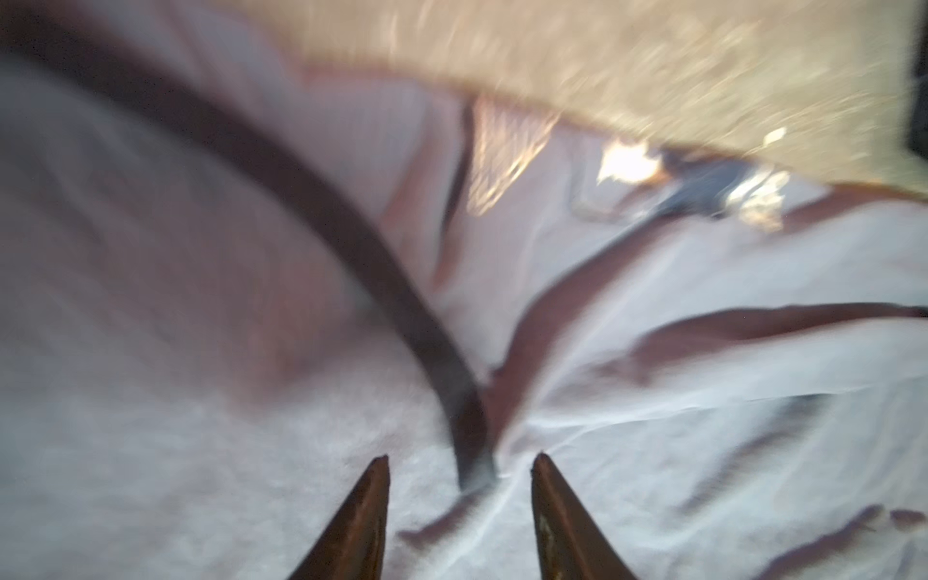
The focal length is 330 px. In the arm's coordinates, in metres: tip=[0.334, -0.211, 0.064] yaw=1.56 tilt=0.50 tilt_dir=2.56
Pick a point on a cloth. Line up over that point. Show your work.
Cloth: pixel (210, 385)
Where the gripper would land: (428, 401)
Error right in the picture ≈ -0.083 m
Error up in the picture ≈ 0.014 m
Picture right, in the arm's axes = (cos(yaw), sin(yaw)) = (cos(1.56), sin(1.56)) = (0.011, 1.000)
Picture up, in the arm's axes = (-sin(yaw), cos(yaw)) = (-1.000, 0.011)
Move = error right × picture right + error up × picture up = -0.083 × (0.011, 1.000) + 0.014 × (-1.000, 0.011) = (-0.015, -0.083) m
Target = tip + move = (0.334, -0.211) + (-0.015, -0.083) = (0.319, -0.294) m
Length of the move = √((-0.015)² + (-0.083)²) = 0.084 m
Lined up before moving (within 0.02 m)? 0.084 ≥ 0.02, so no
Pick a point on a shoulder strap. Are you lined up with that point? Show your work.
Shoulder strap: pixel (159, 99)
Where the gripper would land: (428, 401)
Error right in the picture ≈ -0.094 m
Error up in the picture ≈ 0.111 m
Picture right, in the arm's axes = (cos(yaw), sin(yaw)) = (cos(1.56), sin(1.56)) = (0.011, 1.000)
Picture up, in the arm's axes = (-sin(yaw), cos(yaw)) = (-1.000, 0.011)
Move = error right × picture right + error up × picture up = -0.094 × (0.011, 1.000) + 0.111 × (-1.000, 0.011) = (-0.112, -0.093) m
Target = tip + move = (0.334, -0.211) + (-0.112, -0.093) = (0.222, -0.304) m
Length of the move = √((-0.112)² + (-0.093)²) = 0.146 m
Lined up (within 0.02 m)? 0.146 ≥ 0.02, so no
